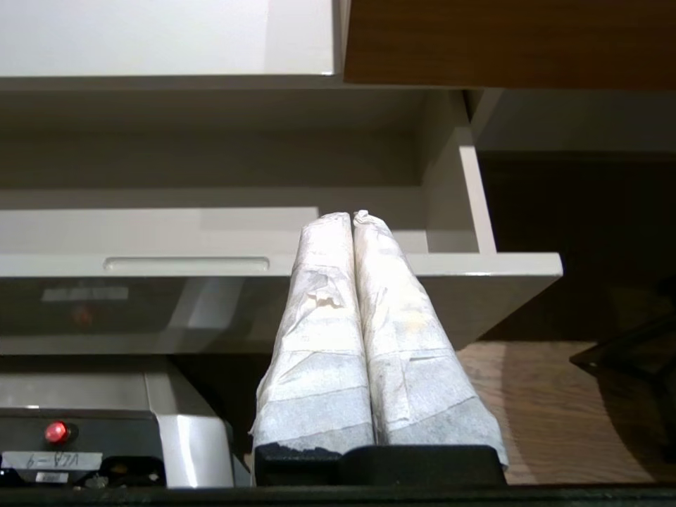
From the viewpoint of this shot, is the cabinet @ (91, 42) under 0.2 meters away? no
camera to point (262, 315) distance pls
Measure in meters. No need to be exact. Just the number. 0.42
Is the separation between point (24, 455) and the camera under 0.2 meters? no
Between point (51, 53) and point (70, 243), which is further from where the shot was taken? point (70, 243)
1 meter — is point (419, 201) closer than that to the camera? yes
